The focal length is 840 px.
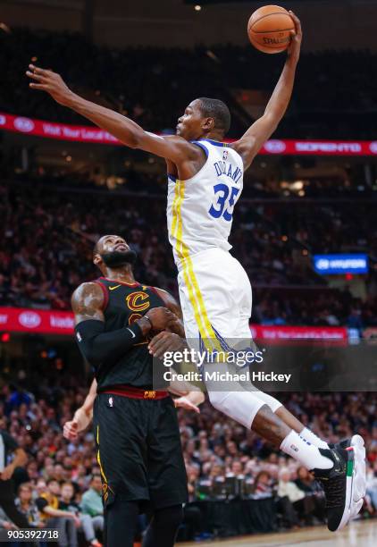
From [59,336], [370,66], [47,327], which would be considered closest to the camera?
[47,327]

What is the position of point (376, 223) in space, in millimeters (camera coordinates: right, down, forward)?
(7386, -1982, 33188)

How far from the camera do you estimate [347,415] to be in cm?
2377

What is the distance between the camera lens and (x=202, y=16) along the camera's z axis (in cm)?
3516

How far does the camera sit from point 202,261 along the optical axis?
5117mm

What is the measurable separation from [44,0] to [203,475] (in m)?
23.5

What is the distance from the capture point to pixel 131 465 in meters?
5.10

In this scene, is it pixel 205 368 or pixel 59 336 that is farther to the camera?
pixel 59 336

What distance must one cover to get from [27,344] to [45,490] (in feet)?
52.6

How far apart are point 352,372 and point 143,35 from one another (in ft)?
65.7

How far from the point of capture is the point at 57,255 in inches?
1033

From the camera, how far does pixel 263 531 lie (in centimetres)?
1479

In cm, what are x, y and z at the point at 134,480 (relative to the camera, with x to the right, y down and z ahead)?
(-33, 124, 508)

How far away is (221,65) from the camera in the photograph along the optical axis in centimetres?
3497

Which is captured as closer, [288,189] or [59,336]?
[59,336]

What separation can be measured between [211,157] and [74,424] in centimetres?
207

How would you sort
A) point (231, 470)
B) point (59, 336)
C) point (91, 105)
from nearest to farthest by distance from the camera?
1. point (91, 105)
2. point (231, 470)
3. point (59, 336)

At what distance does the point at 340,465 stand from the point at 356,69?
32006 millimetres

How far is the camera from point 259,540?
42.9ft

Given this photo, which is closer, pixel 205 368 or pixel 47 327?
pixel 205 368

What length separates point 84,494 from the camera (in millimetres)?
12469

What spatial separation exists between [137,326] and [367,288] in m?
28.2

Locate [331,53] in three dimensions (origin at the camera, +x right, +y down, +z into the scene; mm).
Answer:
(5928, -9105, 34938)
